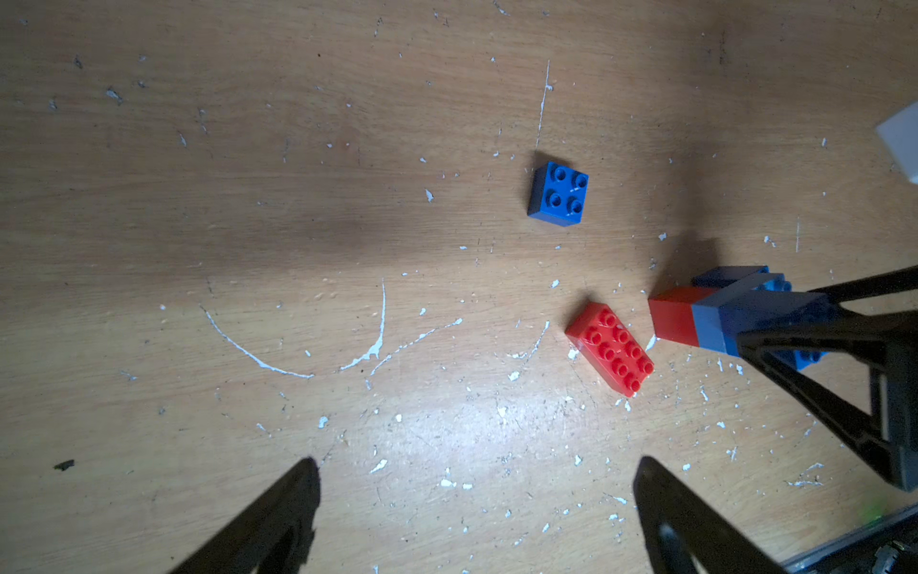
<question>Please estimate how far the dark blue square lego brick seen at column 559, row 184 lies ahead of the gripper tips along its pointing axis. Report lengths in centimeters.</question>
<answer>Still 16.1 centimeters.</answer>
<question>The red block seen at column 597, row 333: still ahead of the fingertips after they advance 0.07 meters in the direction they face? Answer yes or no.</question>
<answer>yes</answer>
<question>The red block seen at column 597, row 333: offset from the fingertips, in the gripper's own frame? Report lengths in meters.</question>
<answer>The fingertips will meet the red block seen at column 597, row 333 after a gripper-frame move of 0.096 meters right, 0.044 meters down and 0.130 meters forward.</answer>
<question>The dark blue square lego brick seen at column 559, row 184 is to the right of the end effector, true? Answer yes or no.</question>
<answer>yes</answer>
